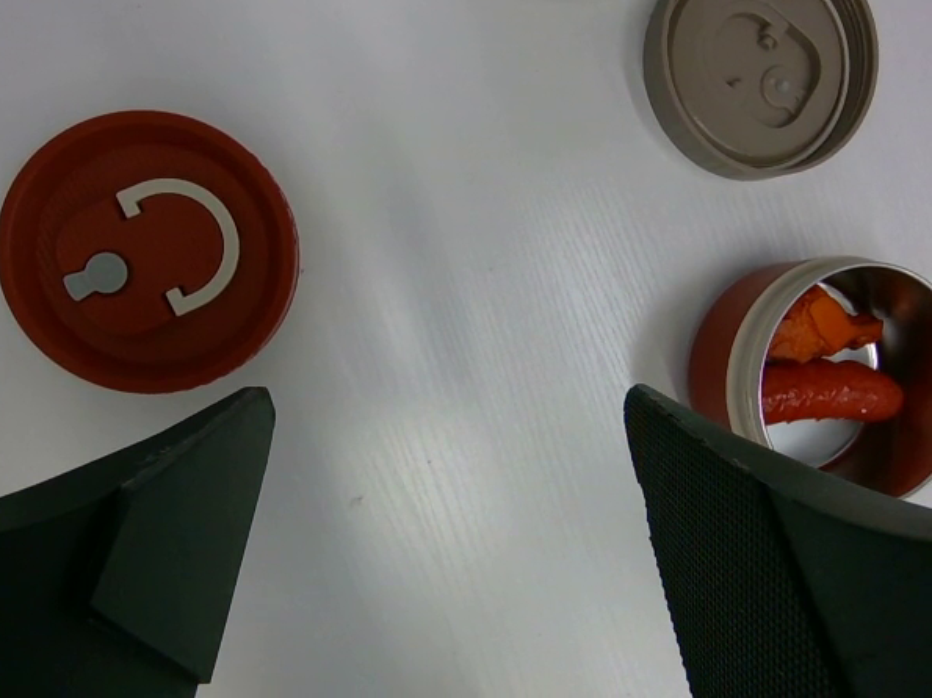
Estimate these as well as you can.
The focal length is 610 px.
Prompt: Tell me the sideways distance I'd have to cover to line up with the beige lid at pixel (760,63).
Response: 15.8 cm to the right

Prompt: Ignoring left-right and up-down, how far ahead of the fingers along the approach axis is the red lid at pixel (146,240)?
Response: 10.2 cm

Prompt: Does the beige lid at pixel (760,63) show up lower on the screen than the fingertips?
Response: no

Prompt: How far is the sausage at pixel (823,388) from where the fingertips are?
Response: 21.9 cm

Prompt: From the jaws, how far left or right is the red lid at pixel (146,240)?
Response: 12.1 cm to the left

